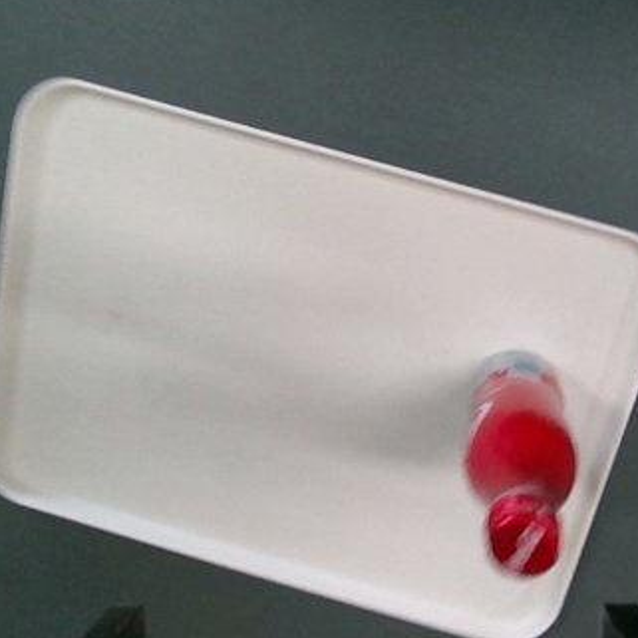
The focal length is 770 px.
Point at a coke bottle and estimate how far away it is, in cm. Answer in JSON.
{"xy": [523, 454], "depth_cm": 32.6}
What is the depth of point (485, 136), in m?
0.417
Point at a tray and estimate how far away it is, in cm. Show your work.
Location: (229, 376)
Opposite edges: (243, 571), (356, 157)
Apparent size = √((356 − 243)² + (571 − 157)²) = 429 px
Real size ≈ 27.1 cm
Depth = focal length × real size ÷ apparent size = 770 × 27.1 ÷ 429 = 48.6 cm
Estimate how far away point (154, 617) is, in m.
0.512
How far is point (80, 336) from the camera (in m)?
0.466
